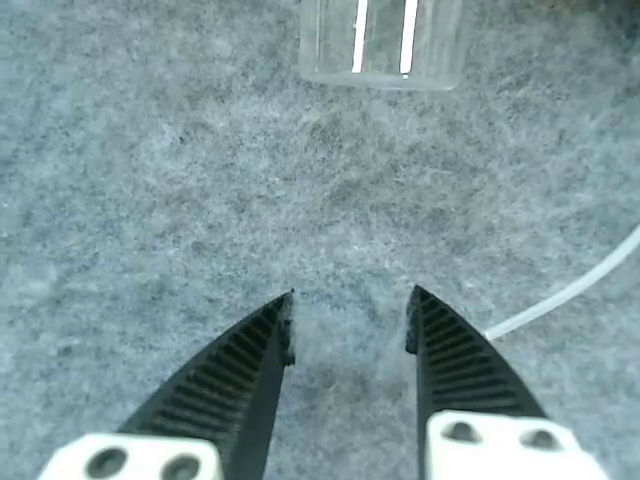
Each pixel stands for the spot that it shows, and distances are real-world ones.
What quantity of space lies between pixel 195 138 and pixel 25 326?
81 millimetres

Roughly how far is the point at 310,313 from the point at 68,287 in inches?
3.05

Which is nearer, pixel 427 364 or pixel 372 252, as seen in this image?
pixel 427 364

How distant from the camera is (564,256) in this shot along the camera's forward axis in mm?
129

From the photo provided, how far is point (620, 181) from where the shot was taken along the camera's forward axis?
0.13 m

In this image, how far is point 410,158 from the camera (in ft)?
0.44

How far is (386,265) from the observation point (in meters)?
0.13

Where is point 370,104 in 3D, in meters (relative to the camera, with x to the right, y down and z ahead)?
(0.015, -0.041, 0.137)

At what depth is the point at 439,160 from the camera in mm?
134

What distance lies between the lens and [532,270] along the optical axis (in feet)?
0.42

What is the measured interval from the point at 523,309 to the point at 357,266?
0.05m

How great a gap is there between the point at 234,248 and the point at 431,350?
0.219ft

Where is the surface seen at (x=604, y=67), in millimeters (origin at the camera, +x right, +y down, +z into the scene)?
(82, -50, 130)

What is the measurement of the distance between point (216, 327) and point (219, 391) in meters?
0.05

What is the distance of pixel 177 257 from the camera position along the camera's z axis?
5.53 inches

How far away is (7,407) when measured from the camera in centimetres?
14.4

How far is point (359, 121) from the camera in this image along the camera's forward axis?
0.14m

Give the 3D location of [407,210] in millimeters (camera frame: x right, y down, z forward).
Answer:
(26, -9, 134)

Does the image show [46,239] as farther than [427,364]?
Yes

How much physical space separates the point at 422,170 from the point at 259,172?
0.05 m
